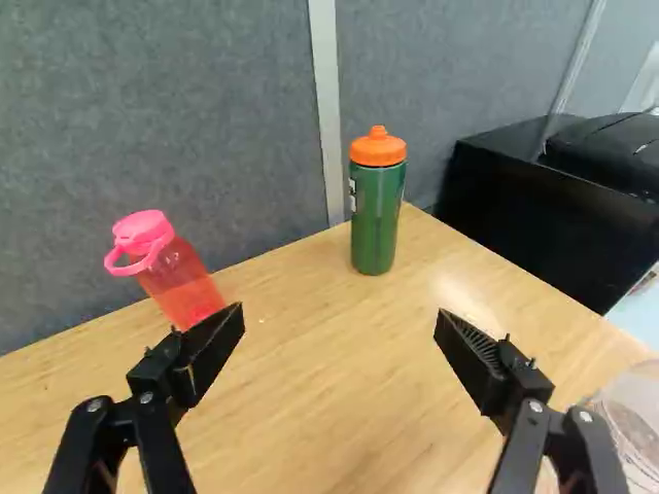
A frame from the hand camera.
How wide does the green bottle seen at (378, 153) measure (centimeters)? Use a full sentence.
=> The breadth of the green bottle seen at (378, 153) is about 6.8 cm.
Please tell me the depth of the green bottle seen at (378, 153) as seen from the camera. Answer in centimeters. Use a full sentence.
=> Measured from the camera, the green bottle seen at (378, 153) is 28.5 cm away.
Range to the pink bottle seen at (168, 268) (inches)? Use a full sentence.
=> From the lens, the pink bottle seen at (168, 268) is about 10.4 in away.
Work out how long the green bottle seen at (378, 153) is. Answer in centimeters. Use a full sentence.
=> Measured along its longest side, the green bottle seen at (378, 153) is about 21.6 cm.
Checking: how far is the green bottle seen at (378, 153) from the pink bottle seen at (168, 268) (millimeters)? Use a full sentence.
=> A straight line from the green bottle seen at (378, 153) to the pink bottle seen at (168, 268) would be 266 mm long.
